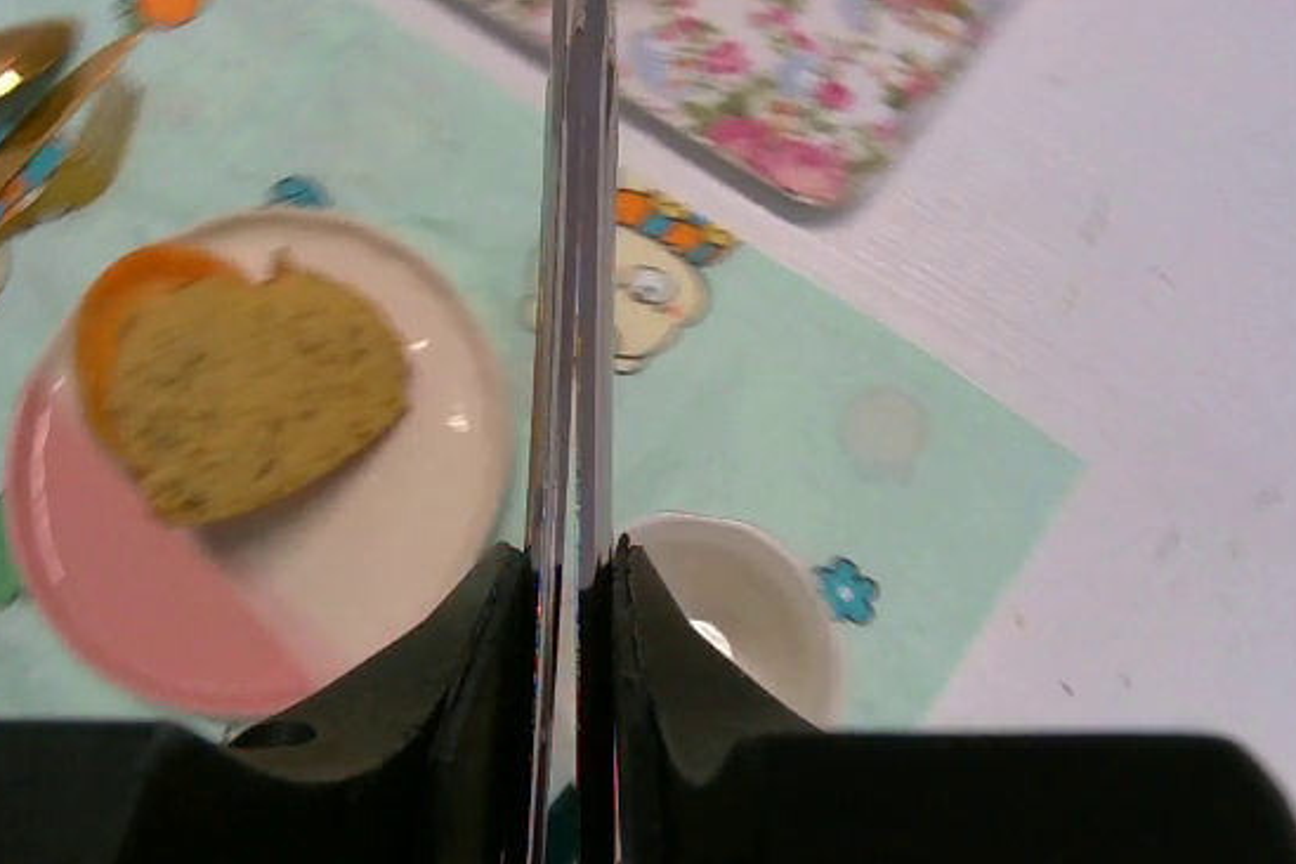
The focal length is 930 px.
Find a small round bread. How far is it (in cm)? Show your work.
Location: (249, 385)
Opposite edges: (119, 440), (391, 326)
Size in pixels = √((391 − 119)² + (440 − 326)²) = 295 px
True size ≈ 10.5 cm
Depth = focal length × true size ÷ size in pixels = 930 × 10.5 ÷ 295 = 33.1 cm
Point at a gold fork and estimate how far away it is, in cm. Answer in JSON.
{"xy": [93, 161], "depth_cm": 41.3}
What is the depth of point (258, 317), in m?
0.337
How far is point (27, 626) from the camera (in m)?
0.371
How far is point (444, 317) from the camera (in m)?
0.382
